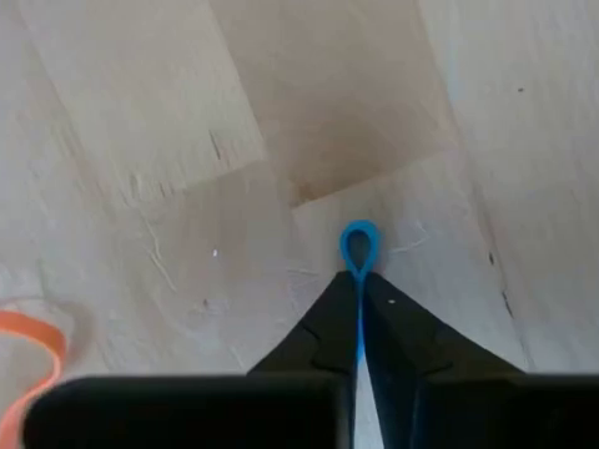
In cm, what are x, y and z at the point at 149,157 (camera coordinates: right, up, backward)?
(-3.8, 1.7, -10.4)

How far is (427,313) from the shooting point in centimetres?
7.9

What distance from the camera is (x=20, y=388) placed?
123mm

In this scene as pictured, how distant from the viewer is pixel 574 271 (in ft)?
0.317

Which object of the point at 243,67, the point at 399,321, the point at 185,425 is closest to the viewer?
the point at 185,425

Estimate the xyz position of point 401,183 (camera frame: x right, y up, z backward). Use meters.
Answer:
(0.025, 0.010, -0.098)

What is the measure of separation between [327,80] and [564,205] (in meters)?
0.065

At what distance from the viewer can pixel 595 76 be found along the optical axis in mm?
87

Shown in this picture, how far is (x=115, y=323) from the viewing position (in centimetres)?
11.5

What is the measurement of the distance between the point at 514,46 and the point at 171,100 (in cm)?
8.2

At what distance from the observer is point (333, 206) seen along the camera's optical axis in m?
0.101

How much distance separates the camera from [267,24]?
94mm

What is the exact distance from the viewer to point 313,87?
9.6cm

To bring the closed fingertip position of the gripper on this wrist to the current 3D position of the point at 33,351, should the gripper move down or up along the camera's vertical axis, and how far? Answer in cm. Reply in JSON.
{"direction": "down", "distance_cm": 1.8}

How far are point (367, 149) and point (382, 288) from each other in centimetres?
3.3

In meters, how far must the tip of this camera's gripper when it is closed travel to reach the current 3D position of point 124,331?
0.067

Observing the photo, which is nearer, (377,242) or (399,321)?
(399,321)

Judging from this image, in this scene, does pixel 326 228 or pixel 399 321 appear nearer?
pixel 399 321

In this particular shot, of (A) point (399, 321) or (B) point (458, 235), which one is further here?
(B) point (458, 235)

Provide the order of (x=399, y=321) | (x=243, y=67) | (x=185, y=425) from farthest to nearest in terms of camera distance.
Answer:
(x=243, y=67) → (x=399, y=321) → (x=185, y=425)

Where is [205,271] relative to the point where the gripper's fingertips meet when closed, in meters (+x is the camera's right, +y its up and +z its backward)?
(-0.042, 0.005, 0.000)

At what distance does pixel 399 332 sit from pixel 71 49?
0.101 m

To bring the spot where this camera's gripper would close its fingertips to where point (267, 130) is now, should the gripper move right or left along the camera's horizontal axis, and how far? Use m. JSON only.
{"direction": "left", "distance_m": 0.025}

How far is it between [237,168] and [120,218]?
34 millimetres

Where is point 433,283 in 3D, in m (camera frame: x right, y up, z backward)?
(0.034, -0.015, -0.102)

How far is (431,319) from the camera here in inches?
2.97

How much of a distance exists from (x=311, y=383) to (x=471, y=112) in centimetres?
8.0
